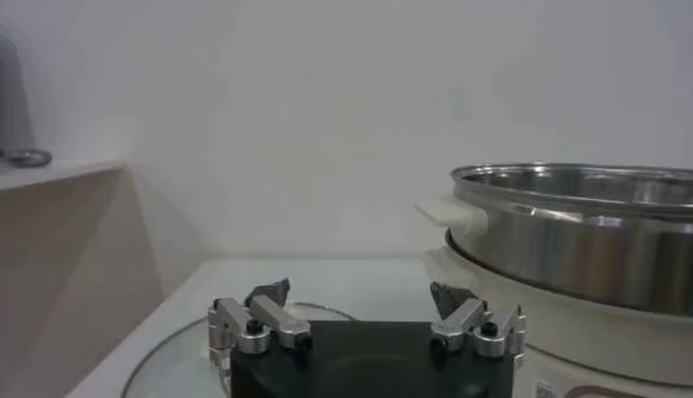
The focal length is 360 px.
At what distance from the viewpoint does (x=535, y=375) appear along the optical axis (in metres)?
0.287

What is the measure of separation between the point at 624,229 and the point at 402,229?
49.0cm

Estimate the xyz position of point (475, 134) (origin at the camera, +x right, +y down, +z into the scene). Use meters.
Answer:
(0.246, -0.127, 0.684)

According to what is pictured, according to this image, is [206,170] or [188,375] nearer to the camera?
[188,375]

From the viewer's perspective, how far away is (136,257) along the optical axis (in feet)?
2.462

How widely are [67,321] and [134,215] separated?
29.9 cm

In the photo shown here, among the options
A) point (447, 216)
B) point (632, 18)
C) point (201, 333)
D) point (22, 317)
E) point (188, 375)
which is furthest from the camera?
point (22, 317)

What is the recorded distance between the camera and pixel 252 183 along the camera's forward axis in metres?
0.713

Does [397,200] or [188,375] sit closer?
[188,375]

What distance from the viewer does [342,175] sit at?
2.321ft

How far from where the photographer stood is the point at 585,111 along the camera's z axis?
66.2cm

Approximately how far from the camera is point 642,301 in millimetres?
239

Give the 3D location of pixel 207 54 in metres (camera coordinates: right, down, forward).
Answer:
(-0.263, -0.273, 0.661)

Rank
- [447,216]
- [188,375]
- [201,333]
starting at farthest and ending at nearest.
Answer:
1. [201,333]
2. [188,375]
3. [447,216]

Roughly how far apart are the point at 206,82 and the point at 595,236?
2.166 feet

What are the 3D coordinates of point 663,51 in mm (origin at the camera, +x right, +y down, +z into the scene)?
(564, -267, 632)

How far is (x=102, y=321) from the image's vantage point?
0.779 m

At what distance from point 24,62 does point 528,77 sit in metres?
0.945

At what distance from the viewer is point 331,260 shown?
0.731 meters

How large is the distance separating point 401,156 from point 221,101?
1.186 feet

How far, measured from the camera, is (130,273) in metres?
0.758

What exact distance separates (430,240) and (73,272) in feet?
2.496
